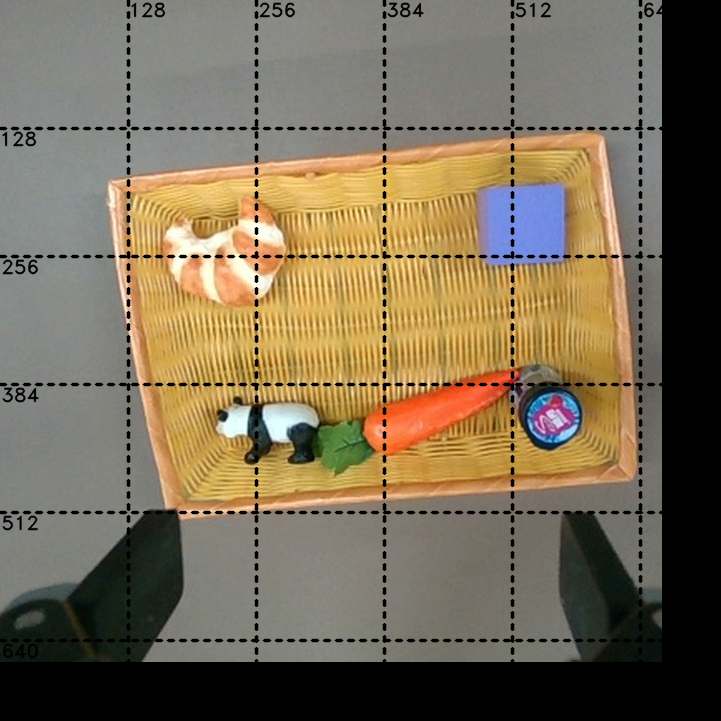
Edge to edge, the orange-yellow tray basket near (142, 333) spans 27.8 centimeters.
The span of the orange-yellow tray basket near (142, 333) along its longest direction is 39.7 centimeters.
